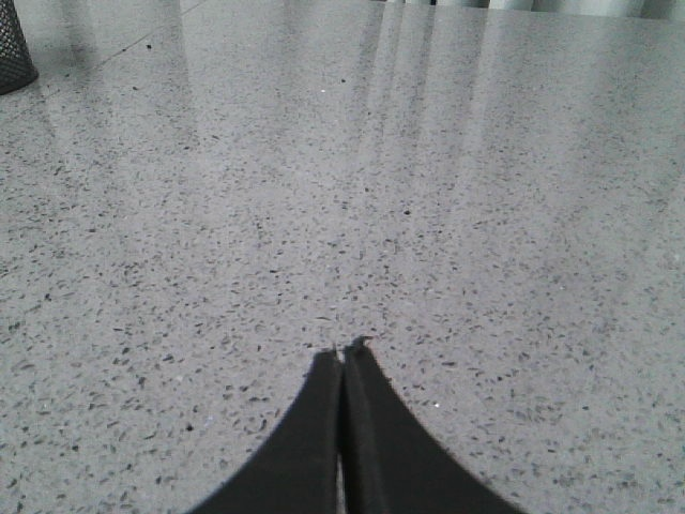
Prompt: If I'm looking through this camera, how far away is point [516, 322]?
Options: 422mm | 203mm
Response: 203mm

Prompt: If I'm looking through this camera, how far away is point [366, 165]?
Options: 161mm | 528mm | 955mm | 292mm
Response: 292mm

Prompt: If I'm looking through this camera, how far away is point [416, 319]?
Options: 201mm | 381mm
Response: 201mm

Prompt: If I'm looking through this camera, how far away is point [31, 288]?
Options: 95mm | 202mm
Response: 202mm

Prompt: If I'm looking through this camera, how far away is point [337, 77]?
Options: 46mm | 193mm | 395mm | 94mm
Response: 395mm

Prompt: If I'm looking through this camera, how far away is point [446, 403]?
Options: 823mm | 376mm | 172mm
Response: 172mm

